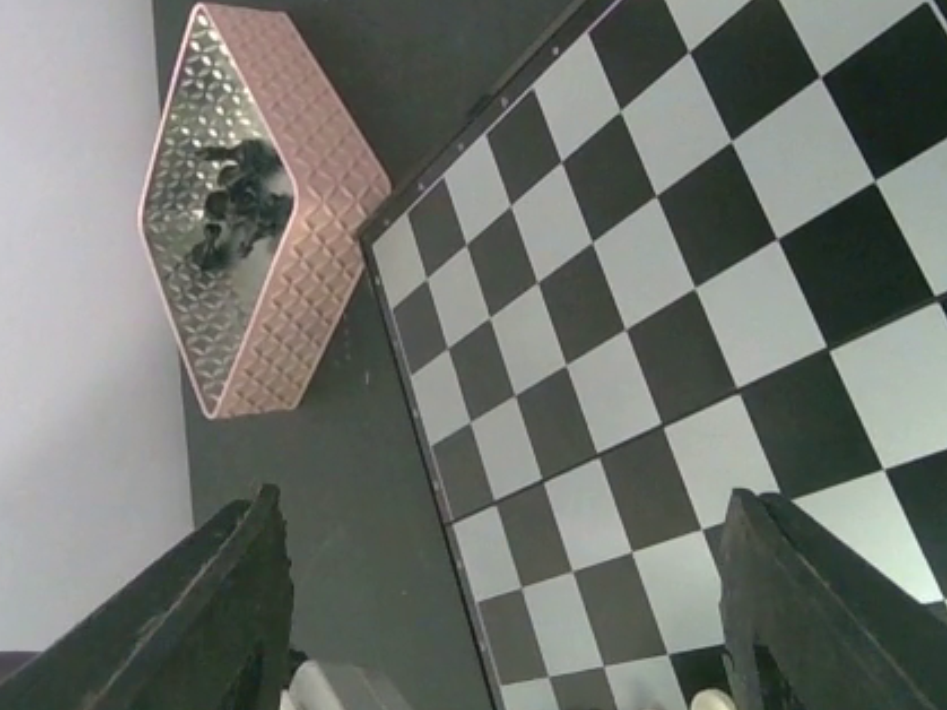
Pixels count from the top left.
> How far must I translate sideways so my jaws align with the pinkish tray @ (254,324) in cm? Positive means right.
-11.9
> What's the distance between the gripper's fingertips and the board @ (792,227) in cm?
16.8
> Distance the end effector must still advance to come level with the pinkish tray @ (254,324) in cm?
30.1
